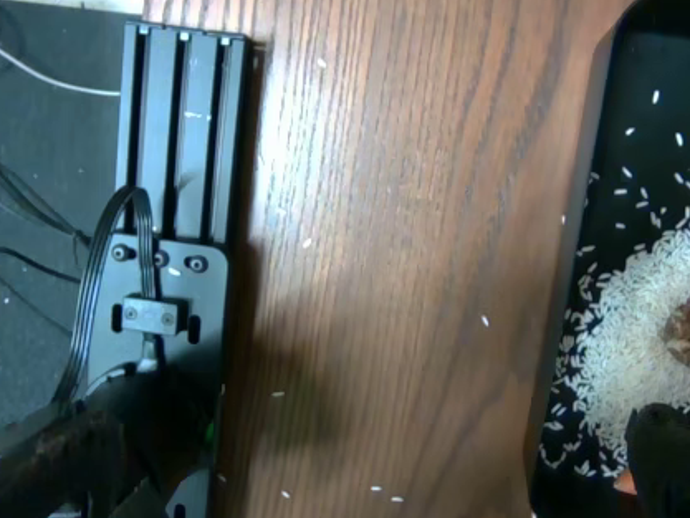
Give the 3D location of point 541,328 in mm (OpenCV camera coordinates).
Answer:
(110, 39, 295)

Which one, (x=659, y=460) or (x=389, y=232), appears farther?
(x=389, y=232)

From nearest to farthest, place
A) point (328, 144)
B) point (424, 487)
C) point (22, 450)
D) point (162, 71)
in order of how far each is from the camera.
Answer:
point (22, 450), point (162, 71), point (328, 144), point (424, 487)

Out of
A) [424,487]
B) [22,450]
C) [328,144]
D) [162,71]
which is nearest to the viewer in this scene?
[22,450]

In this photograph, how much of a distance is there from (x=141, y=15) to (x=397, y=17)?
0.13 m

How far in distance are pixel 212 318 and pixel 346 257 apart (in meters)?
0.08

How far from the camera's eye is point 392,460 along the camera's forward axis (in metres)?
0.32

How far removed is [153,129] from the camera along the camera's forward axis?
0.27 m

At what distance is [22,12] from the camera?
0.28 meters

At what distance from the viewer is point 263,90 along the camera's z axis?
0.908ft

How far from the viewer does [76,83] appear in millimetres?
284

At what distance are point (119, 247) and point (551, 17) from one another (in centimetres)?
24.3

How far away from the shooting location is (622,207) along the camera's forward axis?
274mm

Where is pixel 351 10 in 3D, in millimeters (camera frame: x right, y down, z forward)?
(4, -125, 266)

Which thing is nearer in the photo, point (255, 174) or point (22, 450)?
point (22, 450)

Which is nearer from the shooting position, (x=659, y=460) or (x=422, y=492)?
(x=659, y=460)

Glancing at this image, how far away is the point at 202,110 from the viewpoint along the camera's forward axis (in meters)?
0.26

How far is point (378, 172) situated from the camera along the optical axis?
282mm

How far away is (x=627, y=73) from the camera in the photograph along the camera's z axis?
259 millimetres

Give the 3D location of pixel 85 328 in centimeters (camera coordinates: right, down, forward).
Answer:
(-13.1, 3.5, 28.0)

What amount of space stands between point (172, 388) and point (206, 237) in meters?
0.08

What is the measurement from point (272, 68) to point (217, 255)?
0.10 m

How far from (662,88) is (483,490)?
245 mm
